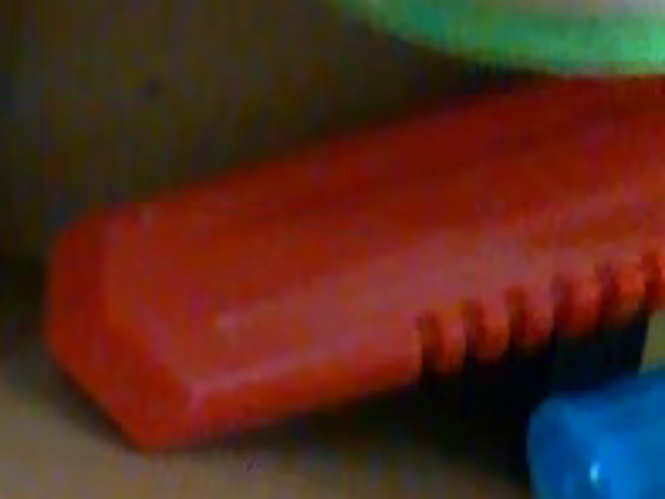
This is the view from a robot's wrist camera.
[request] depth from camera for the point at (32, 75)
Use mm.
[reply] roughly 135 millimeters
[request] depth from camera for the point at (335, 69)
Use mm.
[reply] roughly 137 millimeters
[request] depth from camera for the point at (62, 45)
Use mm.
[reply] roughly 135 millimeters
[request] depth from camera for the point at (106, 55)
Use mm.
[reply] roughly 136 millimeters
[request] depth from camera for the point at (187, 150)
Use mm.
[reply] roughly 138 millimeters
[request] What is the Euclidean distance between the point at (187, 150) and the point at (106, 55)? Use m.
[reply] roughly 0.015 meters
